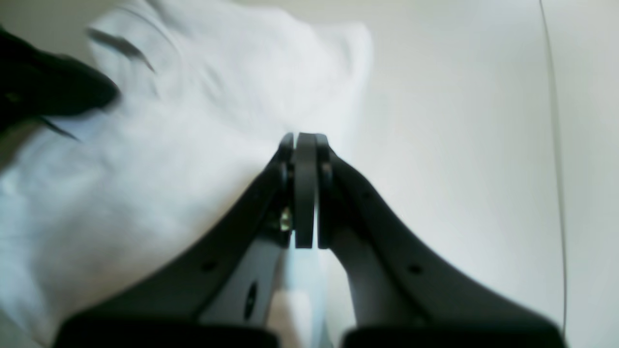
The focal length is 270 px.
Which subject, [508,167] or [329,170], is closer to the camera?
[329,170]

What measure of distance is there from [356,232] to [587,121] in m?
0.28

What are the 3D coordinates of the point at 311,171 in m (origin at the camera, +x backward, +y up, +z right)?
(-0.092, 0.001, 0.000)

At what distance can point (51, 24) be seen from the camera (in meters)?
0.27

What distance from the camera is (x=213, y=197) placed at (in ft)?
0.64

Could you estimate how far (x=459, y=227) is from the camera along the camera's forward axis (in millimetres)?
206

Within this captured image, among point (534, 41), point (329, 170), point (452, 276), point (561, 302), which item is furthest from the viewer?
point (534, 41)

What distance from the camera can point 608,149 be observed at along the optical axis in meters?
0.22

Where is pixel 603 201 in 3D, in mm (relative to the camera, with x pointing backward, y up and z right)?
(-206, -21, 233)

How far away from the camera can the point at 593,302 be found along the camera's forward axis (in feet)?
0.61

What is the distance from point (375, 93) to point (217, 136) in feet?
0.47

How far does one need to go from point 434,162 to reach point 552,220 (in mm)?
97

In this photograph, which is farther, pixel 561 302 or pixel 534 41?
pixel 534 41

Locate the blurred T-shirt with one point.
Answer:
(159, 160)

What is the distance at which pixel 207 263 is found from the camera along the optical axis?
0.06 m

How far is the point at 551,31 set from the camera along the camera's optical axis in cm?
25.9

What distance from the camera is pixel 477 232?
0.20 meters

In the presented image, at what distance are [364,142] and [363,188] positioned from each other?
148 millimetres
